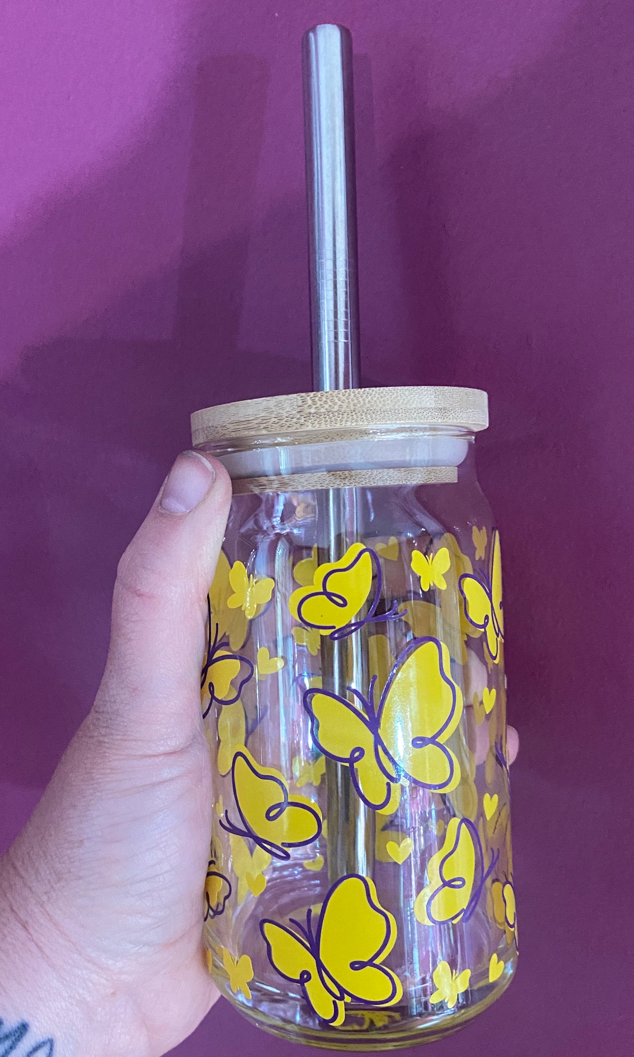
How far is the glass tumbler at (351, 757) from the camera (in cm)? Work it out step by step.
Opposite edges: (347, 390), (364, 1049)
Physical size ~ 15.4 cm
Apparent size = sqrt((364 - 347)**2 + (1049 - 390)**2) = 659 px
Focal length ~ 670 px
Distance = focal length * physical size / apparent size = 670 * 15.4 / 659 = 15.7 cm
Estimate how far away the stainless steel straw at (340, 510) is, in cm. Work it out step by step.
Opposite edges: (324, 26), (351, 871)
Physical size ~ 20.4 cm
Apparent size = sqrt((351 - 324)**2 + (871 - 26)**2) = 845 px
Distance = focal length * physical size / apparent size = 670 * 20.4 / 845 = 16.2 cm
